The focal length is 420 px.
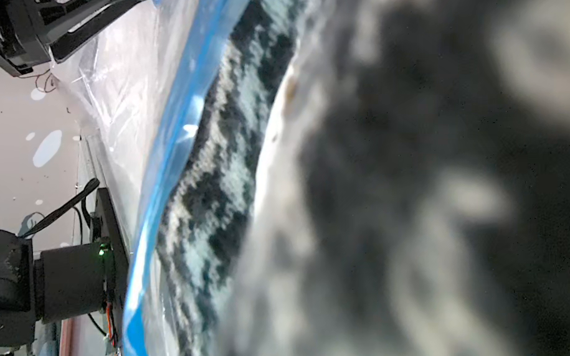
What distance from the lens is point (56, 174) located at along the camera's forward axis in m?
0.70

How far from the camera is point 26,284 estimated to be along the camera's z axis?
0.40m

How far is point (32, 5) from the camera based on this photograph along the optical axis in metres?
0.20

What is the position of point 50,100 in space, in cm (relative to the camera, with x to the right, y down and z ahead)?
(-34.2, -11.1, 63.6)

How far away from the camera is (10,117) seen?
62.4cm

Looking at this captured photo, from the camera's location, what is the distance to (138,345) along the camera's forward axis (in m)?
0.12

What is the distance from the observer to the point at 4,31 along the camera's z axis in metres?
0.21

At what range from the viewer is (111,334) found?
433 millimetres

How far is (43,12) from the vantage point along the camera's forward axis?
209mm

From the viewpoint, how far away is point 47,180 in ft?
2.30
